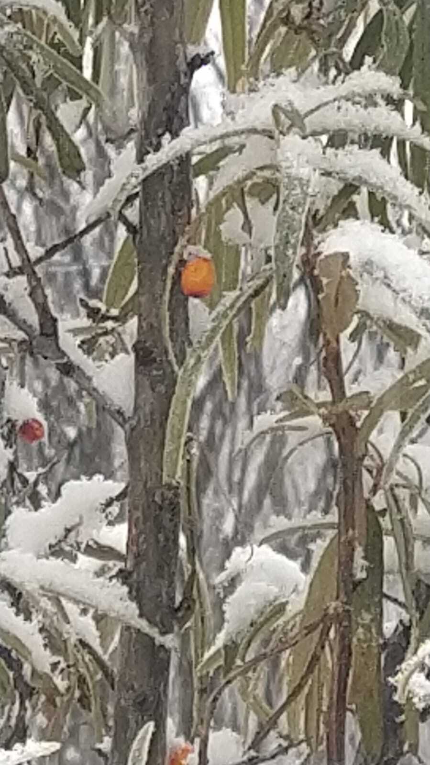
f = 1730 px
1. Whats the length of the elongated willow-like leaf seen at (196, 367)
2.3 inches
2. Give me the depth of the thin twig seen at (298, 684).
18.5 inches
